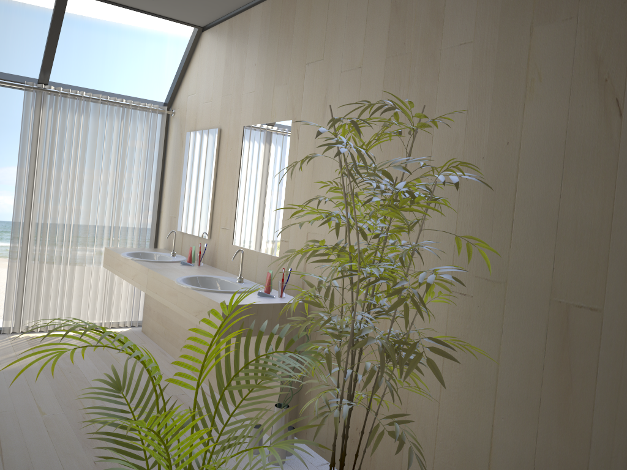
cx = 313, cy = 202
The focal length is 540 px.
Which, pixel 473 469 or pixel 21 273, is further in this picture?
pixel 21 273

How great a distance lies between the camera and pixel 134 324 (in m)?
5.06

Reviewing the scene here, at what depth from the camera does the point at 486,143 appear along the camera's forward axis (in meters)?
2.17

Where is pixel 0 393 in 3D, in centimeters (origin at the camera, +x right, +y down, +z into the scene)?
(-191, 117, 331)

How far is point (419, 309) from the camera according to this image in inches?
63.0

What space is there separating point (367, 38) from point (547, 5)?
40.7 inches

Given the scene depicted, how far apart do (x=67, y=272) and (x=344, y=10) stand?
3284 mm

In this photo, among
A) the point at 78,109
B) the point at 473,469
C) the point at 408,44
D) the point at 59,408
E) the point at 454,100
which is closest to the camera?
the point at 473,469

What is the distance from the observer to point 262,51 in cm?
377

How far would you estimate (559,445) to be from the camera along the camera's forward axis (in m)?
1.83

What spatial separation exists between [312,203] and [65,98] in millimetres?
2715

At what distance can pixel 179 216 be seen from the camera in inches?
187

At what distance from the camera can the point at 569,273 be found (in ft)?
6.07

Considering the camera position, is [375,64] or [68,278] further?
[68,278]

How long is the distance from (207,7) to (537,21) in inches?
111

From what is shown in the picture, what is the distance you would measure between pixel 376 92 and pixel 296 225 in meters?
0.96

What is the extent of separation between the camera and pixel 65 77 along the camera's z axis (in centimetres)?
1384

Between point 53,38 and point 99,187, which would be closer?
point 53,38

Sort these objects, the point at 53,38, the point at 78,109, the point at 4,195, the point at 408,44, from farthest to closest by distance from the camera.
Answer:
1. the point at 4,195
2. the point at 78,109
3. the point at 53,38
4. the point at 408,44

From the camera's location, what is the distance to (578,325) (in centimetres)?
181

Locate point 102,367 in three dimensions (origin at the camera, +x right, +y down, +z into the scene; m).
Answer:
(-1.53, 1.20, 3.94)

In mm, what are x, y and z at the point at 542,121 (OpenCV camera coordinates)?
(835, -295, 1974)

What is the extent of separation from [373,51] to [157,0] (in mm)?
2128
